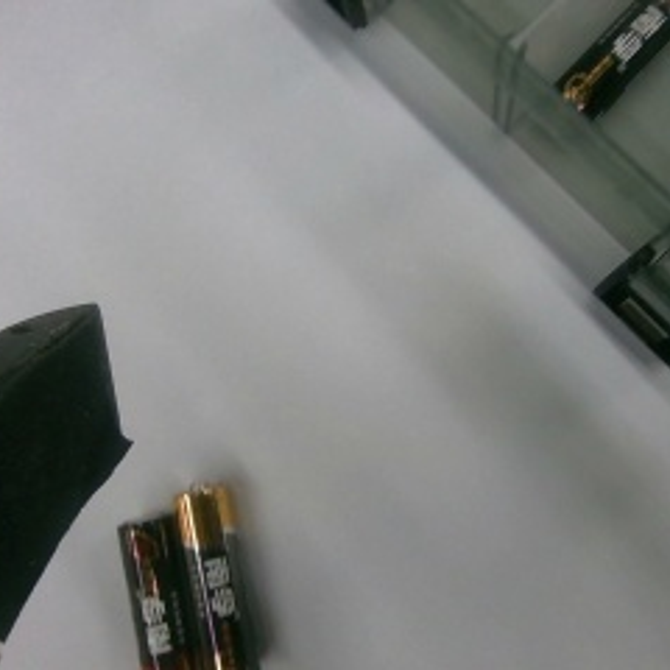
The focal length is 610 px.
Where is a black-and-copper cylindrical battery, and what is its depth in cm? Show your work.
Location: (152, 545)
Edges: (132, 599), (187, 590)
Span in the image = √((187 - 132)² + (599 - 590)²) = 56 px
Physical span ≈ 1.3 cm
Distance from the camera = focal length × physical span / span in the image = 610 × 1.3 / 56 = 14.2 cm
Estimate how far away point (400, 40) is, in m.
0.162
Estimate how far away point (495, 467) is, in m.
0.152
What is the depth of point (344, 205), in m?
0.162
